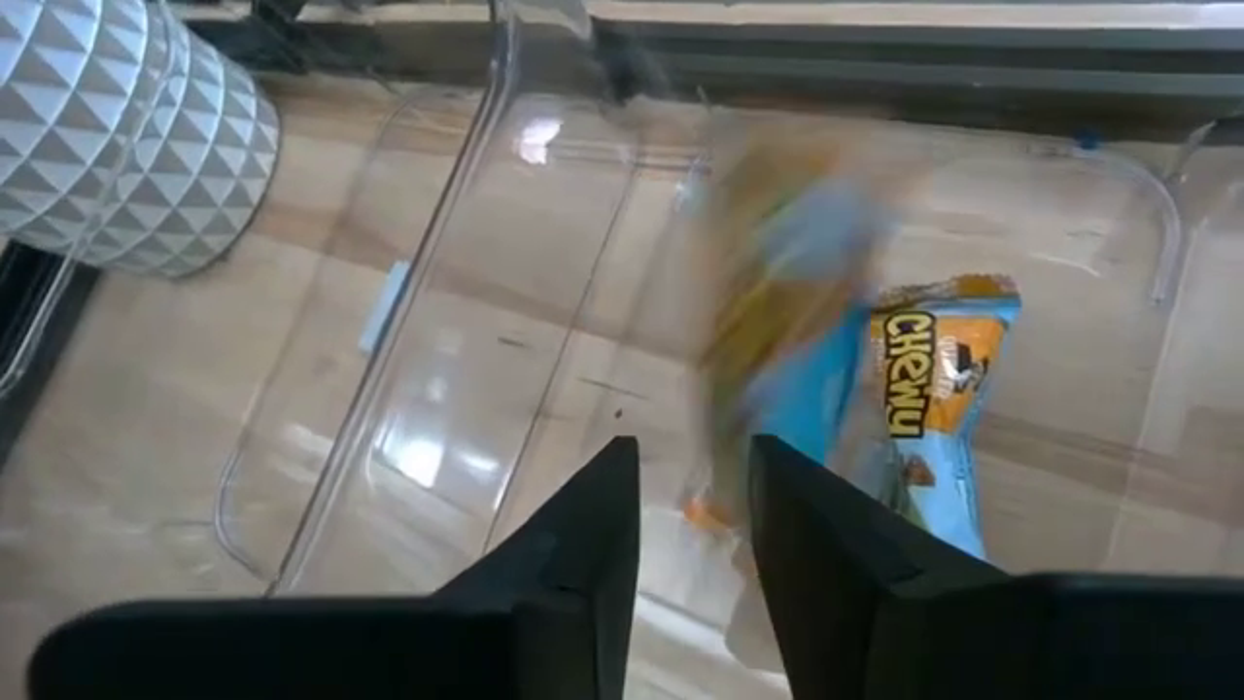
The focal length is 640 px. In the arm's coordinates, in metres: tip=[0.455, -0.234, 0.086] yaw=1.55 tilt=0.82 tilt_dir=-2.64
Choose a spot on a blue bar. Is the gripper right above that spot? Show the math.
Blue bar: pixel (914, 397)
Where the gripper would land: (809, 506)
Gap right in the picture ≈ 0.035 m
Gap up in the picture ≈ 0.024 m
Picture right, in the arm's axes = (cos(yaw), sin(yaw)) = (cos(1.55), sin(1.55)) = (0.021, 1.000)
Picture up, in the arm's axes = (-sin(yaw), cos(yaw)) = (-1.000, 0.021)
Move = gap right × picture right + gap up × picture up = 0.035 × (0.021, 1.000) + 0.024 × (-1.000, 0.021) = (-0.023, 0.036) m
Target = tip + move = (0.455, -0.234) + (-0.023, 0.036) = (0.432, -0.198) m
Distance to move = √((-0.023)² + 0.036²) = 0.043 m
Lined up (within 0.02 m)? 0.043 ≥ 0.02, so no
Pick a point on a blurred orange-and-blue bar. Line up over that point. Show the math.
Blurred orange-and-blue bar: pixel (780, 292)
Where the gripper would land: (809, 506)
Gap right in the picture ≈ -0.002 m
Gap up in the picture ≈ 0.069 m
Picture right, in the arm's axes = (cos(yaw), sin(yaw)) = (cos(1.55), sin(1.55)) = (0.021, 1.000)
Picture up, in the arm's axes = (-sin(yaw), cos(yaw)) = (-1.000, 0.021)
Move = gap right × picture right + gap up × picture up = -0.002 × (0.021, 1.000) + 0.069 × (-1.000, 0.021) = (-0.069, -0.001) m
Target = tip + move = (0.455, -0.234) + (-0.069, -0.001) = (0.386, -0.235) m
Distance to move = √((-0.069)² + (-0.001)²) = 0.069 m
Lined up to begin with (within 0.02 m)? 0.069 ≥ 0.02, so no
